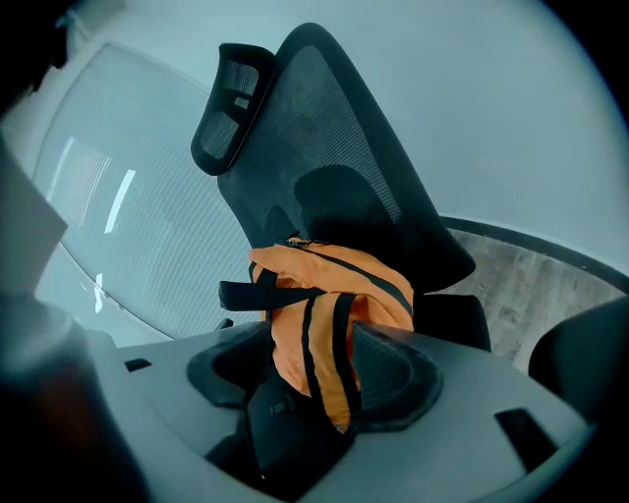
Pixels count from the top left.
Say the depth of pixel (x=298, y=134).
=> ~0.235 m
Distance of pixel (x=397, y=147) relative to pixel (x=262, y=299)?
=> ~0.230 m
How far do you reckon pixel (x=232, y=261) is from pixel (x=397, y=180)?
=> ~0.658 m
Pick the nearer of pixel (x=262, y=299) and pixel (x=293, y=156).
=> pixel (x=262, y=299)
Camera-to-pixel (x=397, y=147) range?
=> ~0.153 m
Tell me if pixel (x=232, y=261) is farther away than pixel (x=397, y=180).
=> yes
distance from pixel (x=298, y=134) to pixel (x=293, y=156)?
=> ~0.044 m
